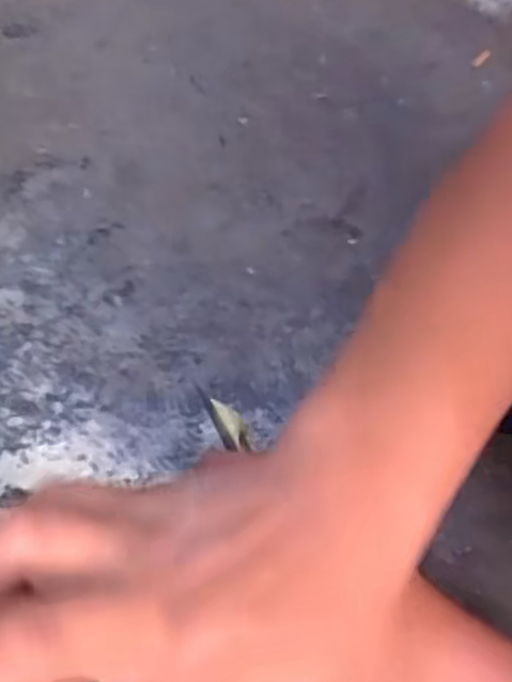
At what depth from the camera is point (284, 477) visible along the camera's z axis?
0.26 m

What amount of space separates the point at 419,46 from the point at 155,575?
994 millimetres

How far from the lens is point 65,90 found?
3.581ft

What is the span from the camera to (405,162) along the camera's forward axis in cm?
105.7

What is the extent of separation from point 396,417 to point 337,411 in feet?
0.07

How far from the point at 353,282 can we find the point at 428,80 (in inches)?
13.35

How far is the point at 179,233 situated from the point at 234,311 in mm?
127

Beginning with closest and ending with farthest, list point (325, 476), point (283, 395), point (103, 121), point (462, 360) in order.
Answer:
point (325, 476)
point (462, 360)
point (283, 395)
point (103, 121)

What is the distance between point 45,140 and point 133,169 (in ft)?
0.45

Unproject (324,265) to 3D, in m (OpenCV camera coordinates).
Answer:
(0.079, -0.089, 0.937)

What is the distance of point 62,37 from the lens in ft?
3.77

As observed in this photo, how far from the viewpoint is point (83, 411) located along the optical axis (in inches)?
34.31

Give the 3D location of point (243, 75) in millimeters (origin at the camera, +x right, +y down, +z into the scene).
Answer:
(-18, -372, 1094)

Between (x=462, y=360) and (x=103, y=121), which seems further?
(x=103, y=121)

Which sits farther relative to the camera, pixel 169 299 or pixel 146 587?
pixel 169 299

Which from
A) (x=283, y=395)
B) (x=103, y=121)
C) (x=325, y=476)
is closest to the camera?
(x=325, y=476)

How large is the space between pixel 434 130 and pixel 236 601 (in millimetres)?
925

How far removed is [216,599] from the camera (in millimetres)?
236

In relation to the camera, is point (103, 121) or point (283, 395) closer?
point (283, 395)

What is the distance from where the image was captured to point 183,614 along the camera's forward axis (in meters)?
0.23

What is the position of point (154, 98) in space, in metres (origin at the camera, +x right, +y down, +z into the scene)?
(-0.140, -0.334, 1.080)

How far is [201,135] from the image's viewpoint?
1034 mm

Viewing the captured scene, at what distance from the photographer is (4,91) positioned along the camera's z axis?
3.554 feet
